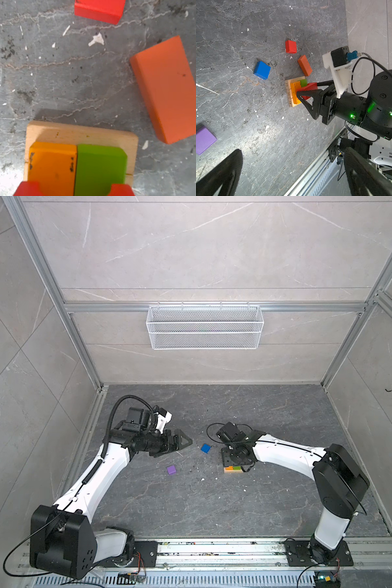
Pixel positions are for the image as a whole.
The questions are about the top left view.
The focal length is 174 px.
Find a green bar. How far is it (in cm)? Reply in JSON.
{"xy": [98, 169], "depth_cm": 10.2}
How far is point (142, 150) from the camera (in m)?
0.131
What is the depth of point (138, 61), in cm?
11.0
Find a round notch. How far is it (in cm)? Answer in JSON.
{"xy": [75, 195], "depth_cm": 10.4}
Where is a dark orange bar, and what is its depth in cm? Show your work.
Pixel: (169, 88)
Endpoints: (153, 46), (185, 138)
Size in pixels = sqrt((185 - 153)^2 + (138 - 46)^2) = 97 px
True size ≈ 6.0 cm
Depth = focal length * true size / size in pixels = 174 * 6.0 / 97 = 10.8 cm
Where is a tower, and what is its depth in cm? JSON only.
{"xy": [82, 134], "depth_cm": 11.6}
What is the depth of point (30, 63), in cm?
12.5
